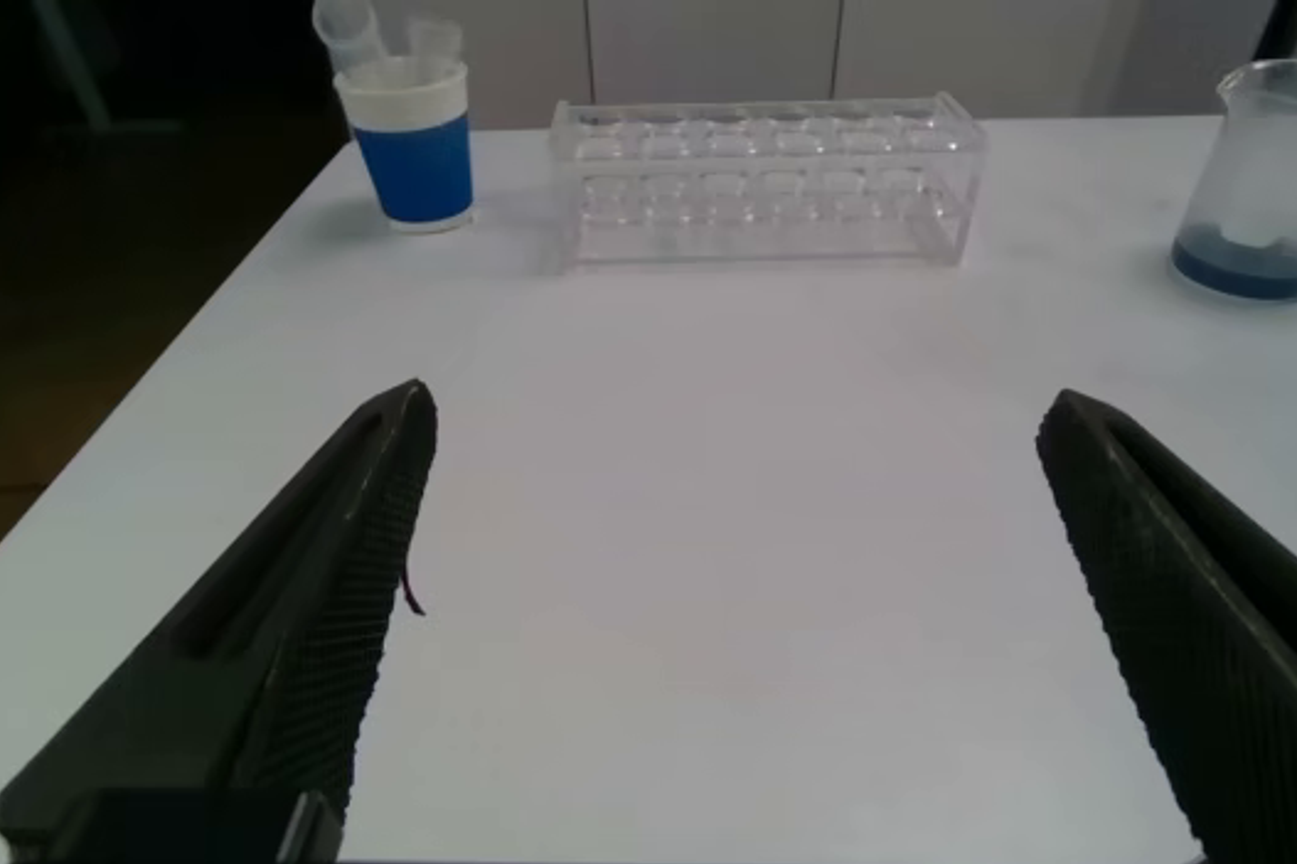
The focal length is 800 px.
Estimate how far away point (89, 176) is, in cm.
262.3
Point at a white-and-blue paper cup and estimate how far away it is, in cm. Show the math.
Location: (407, 119)
Edges: (360, 147), (469, 142)
Span in the image = √((469 - 360)² + (147 - 142)²) = 109 px
Physical span ≈ 6.5 cm
Distance from the camera = focal length × physical span / span in the image = 800 × 6.5 / 109 = 47.7 cm
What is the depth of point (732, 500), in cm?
31.9
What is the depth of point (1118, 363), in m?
0.386
